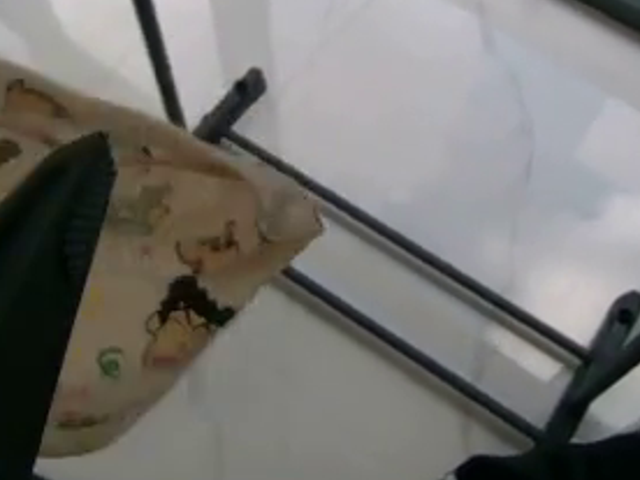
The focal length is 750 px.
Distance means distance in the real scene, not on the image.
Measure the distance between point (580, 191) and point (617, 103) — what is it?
122 millimetres

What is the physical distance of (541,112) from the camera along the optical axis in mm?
848

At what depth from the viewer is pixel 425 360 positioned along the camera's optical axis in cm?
77.7

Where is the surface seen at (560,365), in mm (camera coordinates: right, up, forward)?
(244, -126, 771)

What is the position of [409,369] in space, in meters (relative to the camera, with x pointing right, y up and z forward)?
(0.093, -0.133, 0.793)

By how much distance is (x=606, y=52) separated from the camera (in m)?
0.86

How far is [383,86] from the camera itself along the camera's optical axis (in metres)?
0.88

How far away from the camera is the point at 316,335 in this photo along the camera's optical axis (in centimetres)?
81.5

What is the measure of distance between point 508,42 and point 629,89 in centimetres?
14.9

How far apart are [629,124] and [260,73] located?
0.43 metres

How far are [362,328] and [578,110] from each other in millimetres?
350

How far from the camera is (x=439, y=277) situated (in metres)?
0.81

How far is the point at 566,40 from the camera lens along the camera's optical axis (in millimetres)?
872

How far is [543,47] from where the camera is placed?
872 mm

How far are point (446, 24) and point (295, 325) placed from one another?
40.5 cm

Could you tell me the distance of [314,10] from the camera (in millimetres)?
926

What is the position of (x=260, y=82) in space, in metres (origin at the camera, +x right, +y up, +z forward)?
(-0.070, 0.186, 0.869)
